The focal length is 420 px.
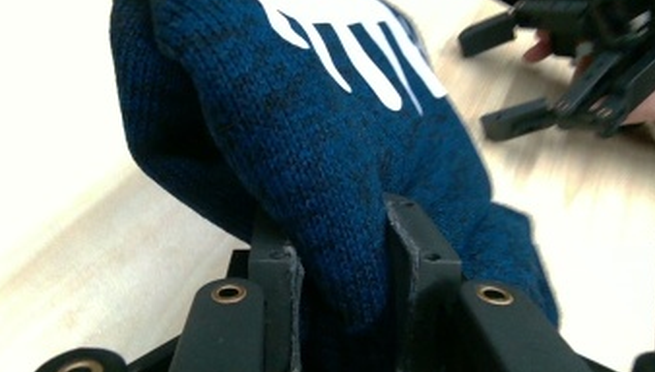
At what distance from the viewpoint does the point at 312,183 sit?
8.3 centimetres

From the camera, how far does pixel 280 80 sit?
8.4 centimetres

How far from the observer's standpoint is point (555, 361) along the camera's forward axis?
0.057 m

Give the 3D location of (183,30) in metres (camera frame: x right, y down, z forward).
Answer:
(-0.028, -0.030, 0.080)

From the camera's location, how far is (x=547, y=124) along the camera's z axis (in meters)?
0.281

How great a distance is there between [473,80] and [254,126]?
0.299 meters

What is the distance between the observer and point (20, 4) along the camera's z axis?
256 millimetres

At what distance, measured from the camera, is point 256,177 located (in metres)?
0.084

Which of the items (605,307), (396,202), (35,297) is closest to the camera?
(396,202)

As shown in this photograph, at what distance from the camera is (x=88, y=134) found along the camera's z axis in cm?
21.9

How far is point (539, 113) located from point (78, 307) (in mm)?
280

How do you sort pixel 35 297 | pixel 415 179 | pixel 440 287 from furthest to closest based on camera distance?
pixel 35 297, pixel 415 179, pixel 440 287

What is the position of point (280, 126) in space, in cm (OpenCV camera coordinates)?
(-0.9, -1.1, 8.2)

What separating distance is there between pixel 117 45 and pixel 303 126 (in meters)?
0.046

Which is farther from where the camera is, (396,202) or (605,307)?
(605,307)

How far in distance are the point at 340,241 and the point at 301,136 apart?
22 mm

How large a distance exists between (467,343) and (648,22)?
0.281 m

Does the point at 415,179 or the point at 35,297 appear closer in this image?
the point at 415,179

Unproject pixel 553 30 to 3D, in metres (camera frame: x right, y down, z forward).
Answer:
(0.162, -0.112, 0.318)

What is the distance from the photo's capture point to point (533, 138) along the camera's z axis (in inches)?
12.55

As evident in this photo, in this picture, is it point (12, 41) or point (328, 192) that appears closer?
point (328, 192)

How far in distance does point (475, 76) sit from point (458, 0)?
0.325 feet

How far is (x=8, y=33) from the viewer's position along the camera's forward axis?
9.52 inches
